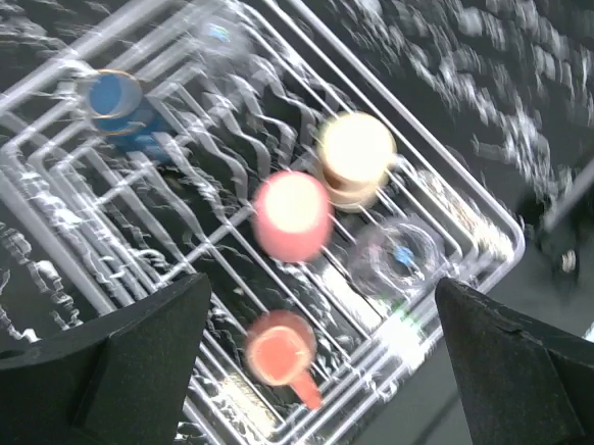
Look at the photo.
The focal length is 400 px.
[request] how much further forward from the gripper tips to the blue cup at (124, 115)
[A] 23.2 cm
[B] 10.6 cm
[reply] [A] 23.2 cm
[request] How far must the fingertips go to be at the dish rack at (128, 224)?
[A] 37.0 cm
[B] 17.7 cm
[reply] [A] 37.0 cm
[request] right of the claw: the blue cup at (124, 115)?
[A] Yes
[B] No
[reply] [B] No
